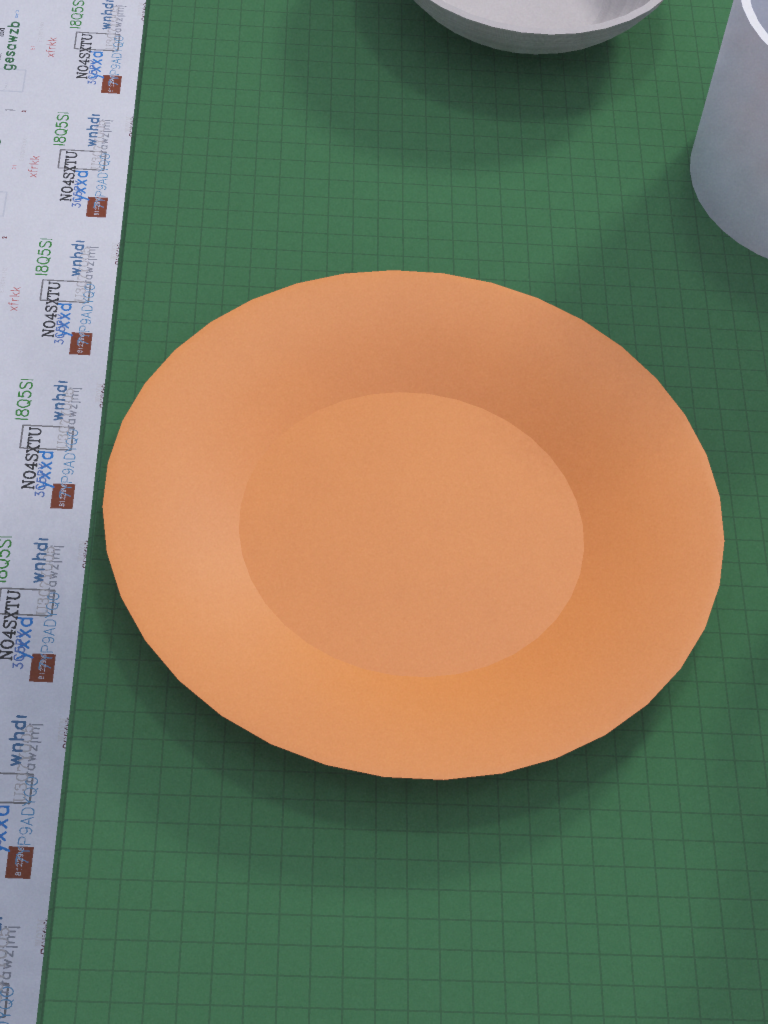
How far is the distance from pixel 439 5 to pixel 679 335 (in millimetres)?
149

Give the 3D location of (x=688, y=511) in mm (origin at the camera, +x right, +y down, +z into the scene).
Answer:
(93, 0, 596)

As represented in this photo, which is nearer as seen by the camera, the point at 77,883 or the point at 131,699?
the point at 77,883

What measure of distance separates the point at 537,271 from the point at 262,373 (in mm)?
110

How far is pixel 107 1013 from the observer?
50.8 cm

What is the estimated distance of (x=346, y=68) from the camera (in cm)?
72.2

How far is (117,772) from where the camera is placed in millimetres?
548

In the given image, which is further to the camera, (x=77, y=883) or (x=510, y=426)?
(x=510, y=426)

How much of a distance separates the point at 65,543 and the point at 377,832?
3.512 feet

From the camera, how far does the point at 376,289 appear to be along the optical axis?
2.094 feet

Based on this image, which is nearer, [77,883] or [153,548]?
[77,883]

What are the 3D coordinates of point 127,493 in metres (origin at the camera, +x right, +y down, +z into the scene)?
(-0.076, -0.006, 0.584)

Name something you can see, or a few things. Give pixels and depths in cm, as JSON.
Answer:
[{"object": "plate", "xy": [413, 524], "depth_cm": 60.0}]

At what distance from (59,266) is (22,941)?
64.1cm

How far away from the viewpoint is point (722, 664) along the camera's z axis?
584 mm

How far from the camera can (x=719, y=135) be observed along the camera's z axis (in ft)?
2.194

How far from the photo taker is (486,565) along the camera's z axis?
59.3 centimetres

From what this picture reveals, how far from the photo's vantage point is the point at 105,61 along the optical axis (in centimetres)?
191.0
